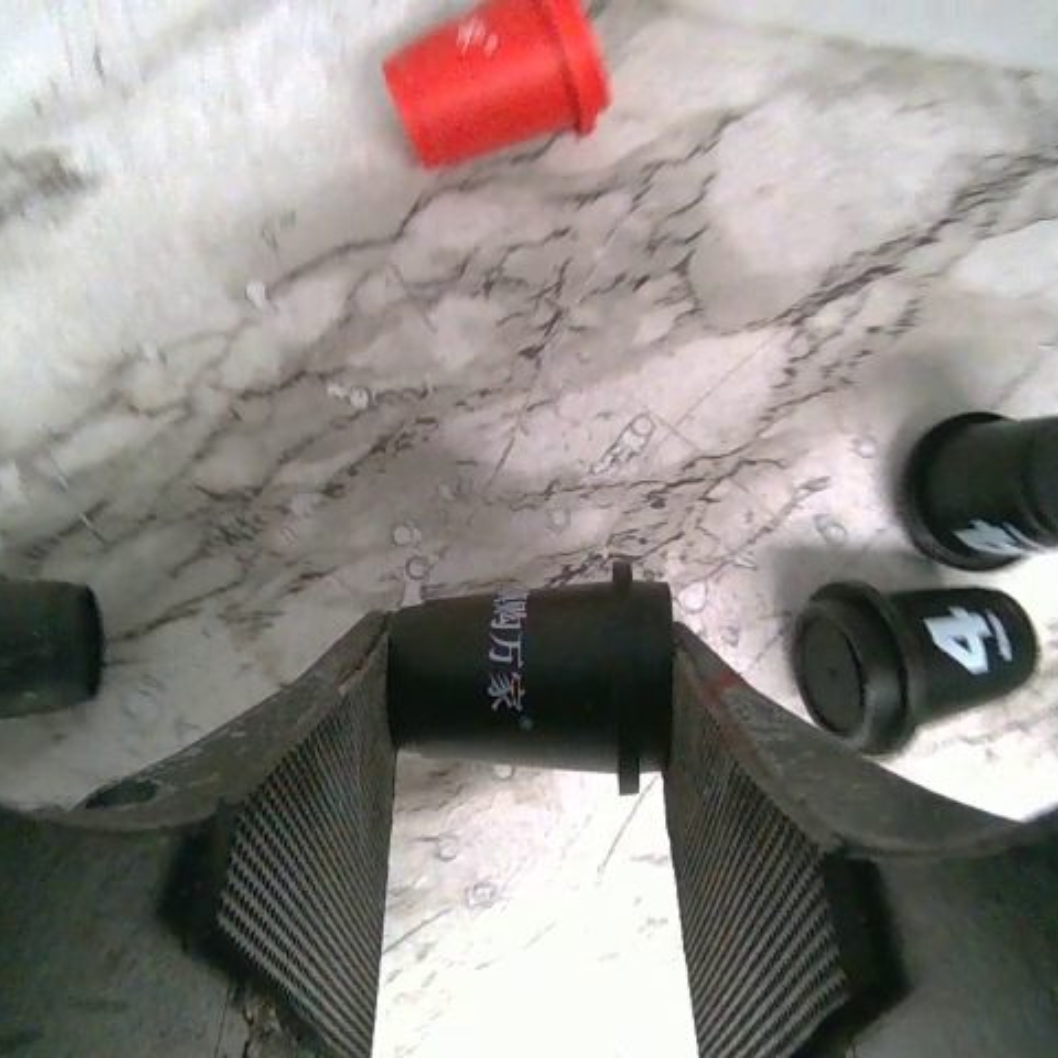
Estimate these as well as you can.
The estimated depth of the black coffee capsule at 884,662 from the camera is 7 in.
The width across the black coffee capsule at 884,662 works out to 1 in.
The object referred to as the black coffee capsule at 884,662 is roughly 2 in long.
